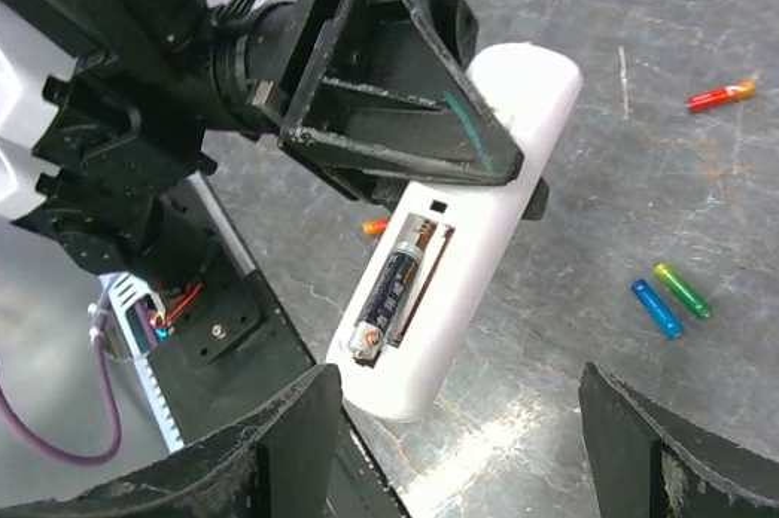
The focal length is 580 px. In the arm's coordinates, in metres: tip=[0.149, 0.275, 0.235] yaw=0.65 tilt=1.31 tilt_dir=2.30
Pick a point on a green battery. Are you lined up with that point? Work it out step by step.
Green battery: pixel (675, 283)
Going straight down, the gripper lands at: (574, 482)
Offset right in the picture ≈ 0.075 m
Offset up in the picture ≈ 0.113 m
Picture right, in the arm's axes = (cos(yaw), sin(yaw)) = (cos(0.65), sin(0.65)) = (0.796, 0.605)
Picture up, in the arm's axes = (-sin(yaw), cos(yaw)) = (-0.605, 0.796)
Move = offset right × picture right + offset up × picture up = 0.075 × (0.796, 0.605) + 0.113 × (-0.605, 0.796) = (-0.009, 0.135) m
New position = tip + move = (0.149, 0.275) + (-0.009, 0.135) = (0.140, 0.410) m
Distance to move = √((-0.009)² + 0.135²) = 0.135 m
Lined up (within 0.02 m)? 0.135 ≥ 0.02, so no
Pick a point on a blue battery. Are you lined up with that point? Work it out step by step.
Blue battery: pixel (669, 323)
Going straight down, the gripper lands at: (574, 482)
Offset right in the picture ≈ 0.067 m
Offset up in the picture ≈ 0.087 m
Picture right, in the arm's axes = (cos(yaw), sin(yaw)) = (cos(0.65), sin(0.65)) = (0.796, 0.605)
Picture up, in the arm's axes = (-sin(yaw), cos(yaw)) = (-0.605, 0.796)
Move = offset right × picture right + offset up × picture up = 0.067 × (0.796, 0.605) + 0.087 × (-0.605, 0.796) = (0.001, 0.110) m
New position = tip + move = (0.149, 0.275) + (0.001, 0.110) = (0.150, 0.385) m
Distance to move = √(0.001² + 0.110²) = 0.110 m
Lined up (within 0.02 m)? 0.110 ≥ 0.02, so no
